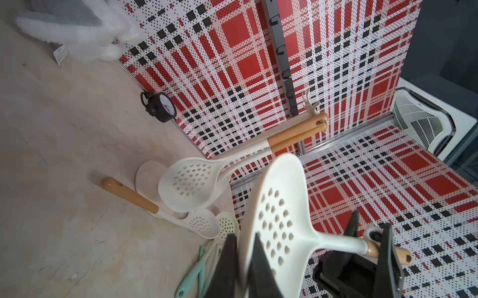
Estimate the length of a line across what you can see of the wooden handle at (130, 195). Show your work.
Physical span ≈ 12.4 cm
Edge pixels: (102, 179), (158, 211)
Apparent span = √((158 − 102)² + (211 − 179)²) = 64 px
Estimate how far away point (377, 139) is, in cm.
86.4
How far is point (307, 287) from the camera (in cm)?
64.6
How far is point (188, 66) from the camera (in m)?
0.57
